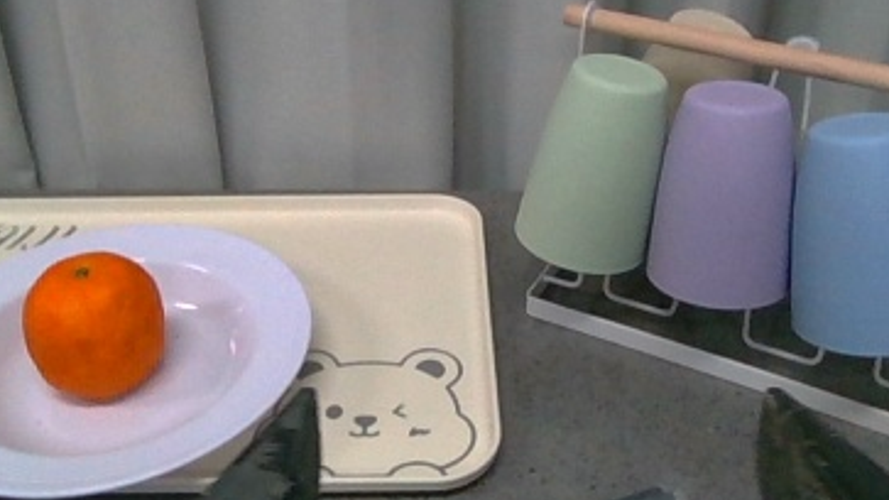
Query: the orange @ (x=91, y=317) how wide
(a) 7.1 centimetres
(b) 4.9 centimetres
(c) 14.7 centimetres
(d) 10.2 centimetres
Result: (a) 7.1 centimetres
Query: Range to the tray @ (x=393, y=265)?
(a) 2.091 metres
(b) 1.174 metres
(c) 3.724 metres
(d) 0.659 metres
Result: (d) 0.659 metres
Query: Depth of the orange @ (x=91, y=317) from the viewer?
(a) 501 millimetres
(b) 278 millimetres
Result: (a) 501 millimetres
